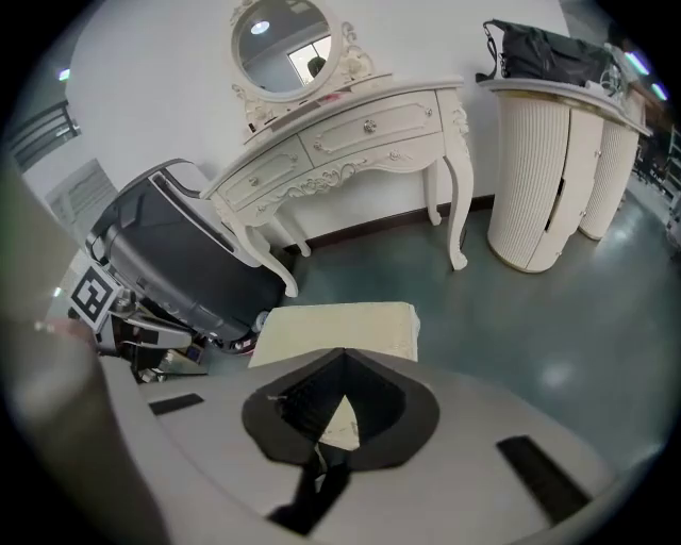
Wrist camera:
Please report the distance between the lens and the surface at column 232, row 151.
About 69.9 cm

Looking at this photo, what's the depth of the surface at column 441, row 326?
About 59.9 cm

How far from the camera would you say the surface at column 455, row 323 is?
About 57.8 cm

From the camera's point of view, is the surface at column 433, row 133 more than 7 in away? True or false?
True

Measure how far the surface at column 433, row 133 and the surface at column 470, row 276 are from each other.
About 63.8 cm

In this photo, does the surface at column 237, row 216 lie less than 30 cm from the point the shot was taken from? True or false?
False

